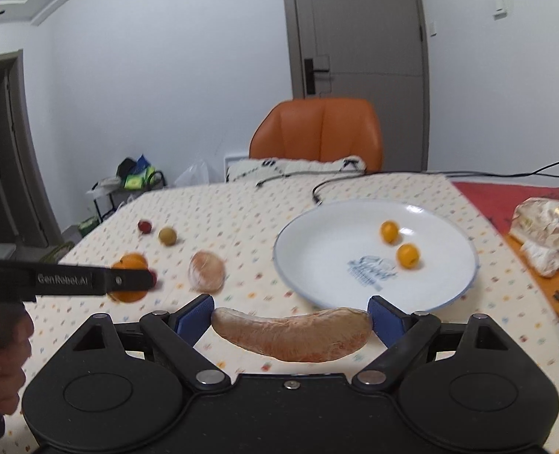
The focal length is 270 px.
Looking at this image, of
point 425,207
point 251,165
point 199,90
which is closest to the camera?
point 425,207

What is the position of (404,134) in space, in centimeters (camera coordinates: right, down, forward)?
(79.9, -60.4, 158.3)

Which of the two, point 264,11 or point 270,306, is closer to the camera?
point 270,306

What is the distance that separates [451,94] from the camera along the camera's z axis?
3.706ft

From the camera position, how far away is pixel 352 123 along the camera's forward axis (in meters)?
0.822

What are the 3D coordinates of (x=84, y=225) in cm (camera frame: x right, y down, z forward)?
(-156.5, -2.0, 180.5)

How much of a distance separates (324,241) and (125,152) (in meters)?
2.072

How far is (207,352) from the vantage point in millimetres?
206

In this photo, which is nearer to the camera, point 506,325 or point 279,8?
point 506,325

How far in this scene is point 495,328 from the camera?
0.217ft

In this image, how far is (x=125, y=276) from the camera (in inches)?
6.73

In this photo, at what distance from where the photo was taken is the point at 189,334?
0.103m

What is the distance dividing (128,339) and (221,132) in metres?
1.812

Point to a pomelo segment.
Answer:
(292,333)

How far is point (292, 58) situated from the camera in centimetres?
144.8

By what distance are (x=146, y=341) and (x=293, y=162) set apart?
32.72 inches

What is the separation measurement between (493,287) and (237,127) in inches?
67.82

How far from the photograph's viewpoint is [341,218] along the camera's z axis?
1.101ft
